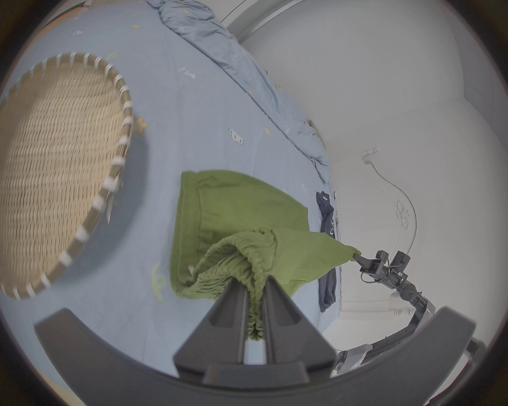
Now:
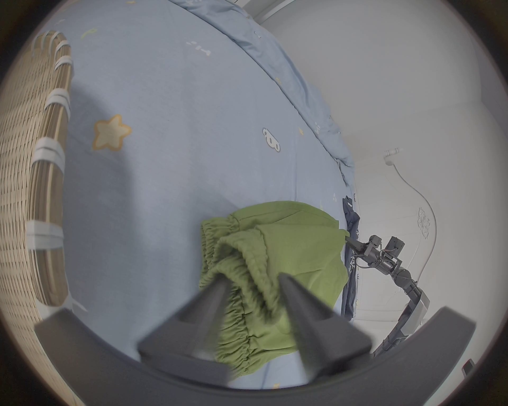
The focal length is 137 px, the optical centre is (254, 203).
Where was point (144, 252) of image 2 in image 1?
[149, 183]
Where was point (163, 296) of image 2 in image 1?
[154, 209]
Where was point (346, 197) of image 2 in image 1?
[322, 192]
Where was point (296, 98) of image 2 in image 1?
[266, 106]
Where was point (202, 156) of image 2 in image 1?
[186, 142]
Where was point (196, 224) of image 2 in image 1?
[179, 175]
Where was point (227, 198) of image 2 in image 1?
[199, 165]
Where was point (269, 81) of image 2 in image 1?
[242, 94]
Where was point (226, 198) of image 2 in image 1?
[198, 165]
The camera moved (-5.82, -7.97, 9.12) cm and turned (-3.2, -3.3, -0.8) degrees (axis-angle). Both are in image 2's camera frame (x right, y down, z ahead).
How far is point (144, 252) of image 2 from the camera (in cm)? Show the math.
Same point in image 1: (149, 183)
Lens distortion: too large to triangulate
Depth ≈ 8.5 cm
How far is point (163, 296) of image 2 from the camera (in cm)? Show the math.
Same point in image 1: (154, 209)
Lens distortion: too large to triangulate
Depth ≈ 8.6 cm
